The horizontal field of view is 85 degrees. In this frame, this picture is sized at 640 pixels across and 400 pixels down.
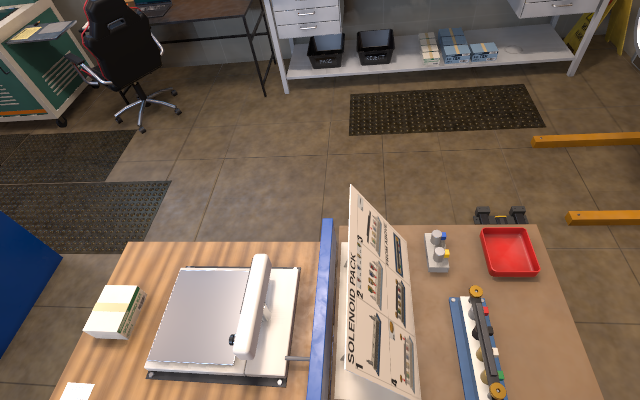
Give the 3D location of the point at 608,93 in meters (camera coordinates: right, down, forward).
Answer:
(2.171, -0.801, 2.618)

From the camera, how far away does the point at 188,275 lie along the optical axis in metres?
1.00

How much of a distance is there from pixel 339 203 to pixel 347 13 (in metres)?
1.95

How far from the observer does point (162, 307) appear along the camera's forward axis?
99.3 centimetres

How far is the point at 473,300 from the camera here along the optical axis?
81.4 centimetres

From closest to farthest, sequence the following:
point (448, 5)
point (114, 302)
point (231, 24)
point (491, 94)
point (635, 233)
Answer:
point (114, 302) < point (635, 233) < point (491, 94) < point (448, 5) < point (231, 24)

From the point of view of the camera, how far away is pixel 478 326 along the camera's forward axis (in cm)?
77.5

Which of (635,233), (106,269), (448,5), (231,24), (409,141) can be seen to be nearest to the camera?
(635,233)

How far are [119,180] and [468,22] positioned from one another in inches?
128.30

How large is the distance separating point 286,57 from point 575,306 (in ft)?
10.27

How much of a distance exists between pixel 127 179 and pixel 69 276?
81.4 cm

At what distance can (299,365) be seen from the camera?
33.43 inches

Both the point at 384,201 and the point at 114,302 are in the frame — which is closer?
the point at 114,302

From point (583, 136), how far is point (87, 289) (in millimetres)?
3264

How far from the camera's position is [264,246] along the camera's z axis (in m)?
1.08

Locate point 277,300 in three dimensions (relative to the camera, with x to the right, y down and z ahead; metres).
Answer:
(-0.114, 0.269, 0.932)

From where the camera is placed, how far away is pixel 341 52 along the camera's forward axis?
3179mm

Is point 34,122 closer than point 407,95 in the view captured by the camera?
No

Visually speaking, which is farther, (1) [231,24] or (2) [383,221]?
(1) [231,24]

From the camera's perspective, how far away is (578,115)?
2.51 meters

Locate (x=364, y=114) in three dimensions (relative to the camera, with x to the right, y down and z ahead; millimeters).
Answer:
(358, -689, 2803)

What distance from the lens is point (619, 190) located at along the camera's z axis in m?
2.06

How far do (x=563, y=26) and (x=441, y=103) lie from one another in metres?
1.48
